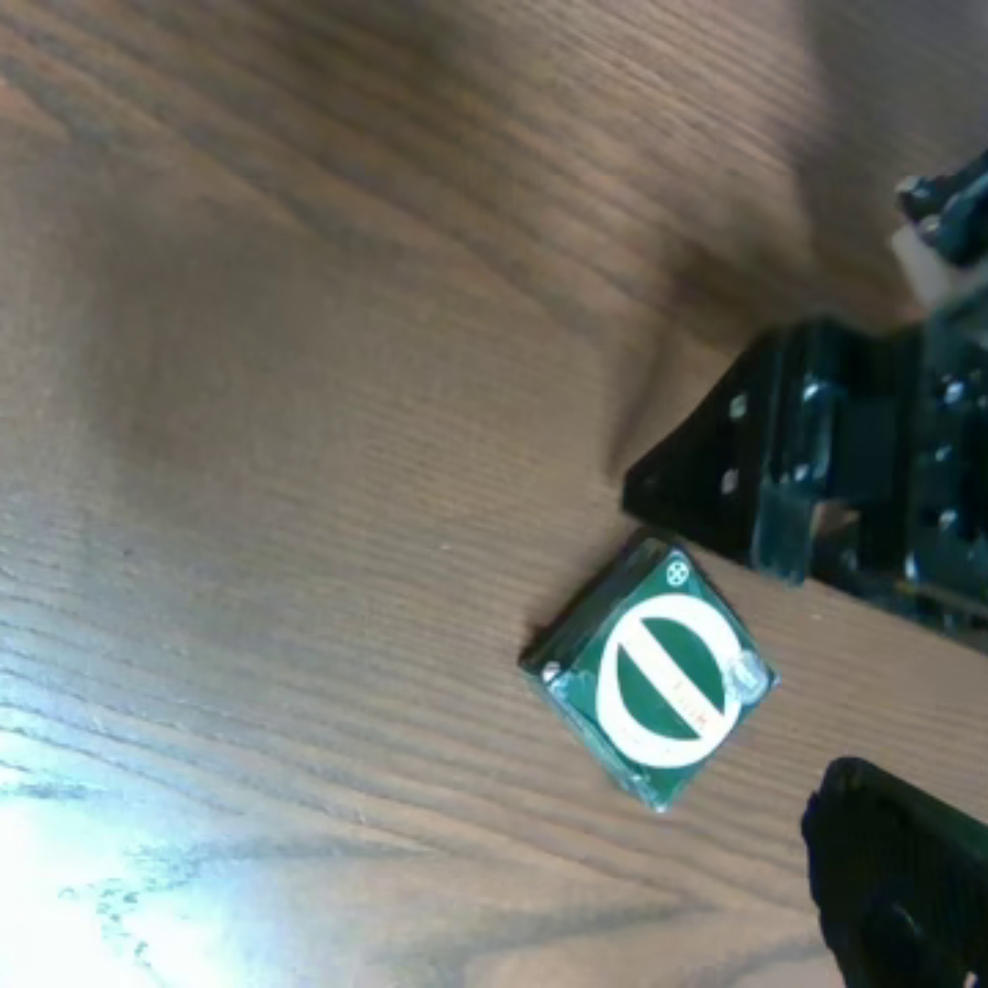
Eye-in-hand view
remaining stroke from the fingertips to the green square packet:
0.16 m.
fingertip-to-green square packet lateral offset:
Right by 0.09 m.
